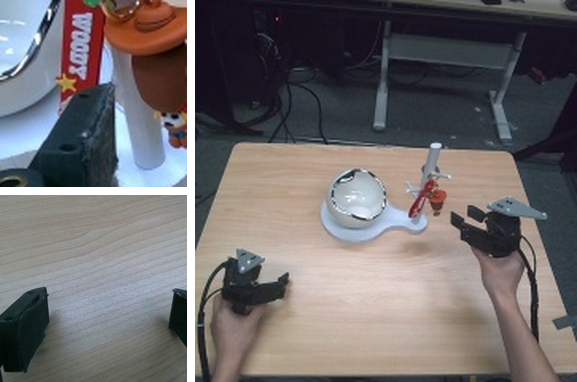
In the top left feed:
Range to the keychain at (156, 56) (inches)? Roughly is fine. about 6in
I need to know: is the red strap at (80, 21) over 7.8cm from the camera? yes
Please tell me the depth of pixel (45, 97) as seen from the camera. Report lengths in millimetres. about 323mm
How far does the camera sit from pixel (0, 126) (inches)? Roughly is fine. about 12in
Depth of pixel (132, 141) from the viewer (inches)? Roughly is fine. about 10in
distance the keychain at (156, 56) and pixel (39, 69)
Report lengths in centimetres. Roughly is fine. about 13cm
